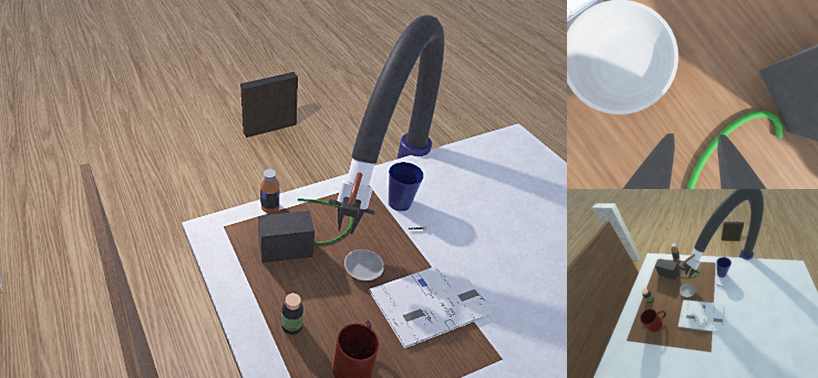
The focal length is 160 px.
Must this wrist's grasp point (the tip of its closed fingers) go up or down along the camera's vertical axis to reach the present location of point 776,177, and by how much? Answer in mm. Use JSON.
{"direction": "down", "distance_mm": 49}

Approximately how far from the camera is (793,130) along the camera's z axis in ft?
0.452

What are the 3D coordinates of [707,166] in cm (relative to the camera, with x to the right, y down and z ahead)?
(1.4, 6.5, 14.4)

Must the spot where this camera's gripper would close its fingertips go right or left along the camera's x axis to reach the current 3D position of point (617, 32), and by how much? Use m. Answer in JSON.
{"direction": "left", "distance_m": 0.068}

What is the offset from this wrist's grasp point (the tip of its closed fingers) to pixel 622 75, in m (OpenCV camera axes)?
(-0.064, -0.044, 0.047)

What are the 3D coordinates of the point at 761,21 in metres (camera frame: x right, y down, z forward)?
(0.066, -0.070, 0.150)

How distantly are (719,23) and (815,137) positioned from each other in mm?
122

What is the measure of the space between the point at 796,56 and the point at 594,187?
189 mm

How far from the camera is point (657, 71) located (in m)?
0.140

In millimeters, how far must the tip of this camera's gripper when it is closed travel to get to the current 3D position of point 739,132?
68

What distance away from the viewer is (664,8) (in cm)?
14.7

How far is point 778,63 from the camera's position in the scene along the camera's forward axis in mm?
118

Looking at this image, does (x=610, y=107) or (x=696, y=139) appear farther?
(x=696, y=139)

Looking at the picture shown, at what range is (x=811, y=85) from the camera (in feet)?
0.318

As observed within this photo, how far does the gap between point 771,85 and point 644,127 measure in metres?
0.120

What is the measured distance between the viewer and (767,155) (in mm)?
146

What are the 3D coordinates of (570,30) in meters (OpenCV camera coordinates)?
(-0.094, -0.049, 0.122)

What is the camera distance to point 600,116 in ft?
0.464

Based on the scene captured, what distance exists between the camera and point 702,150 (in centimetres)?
14.4

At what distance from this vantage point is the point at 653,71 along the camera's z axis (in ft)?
0.461

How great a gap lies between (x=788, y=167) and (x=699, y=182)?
3.32 inches

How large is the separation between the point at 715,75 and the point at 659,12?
78 mm

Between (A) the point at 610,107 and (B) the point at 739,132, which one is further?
(B) the point at 739,132

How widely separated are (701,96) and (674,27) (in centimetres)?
6.9
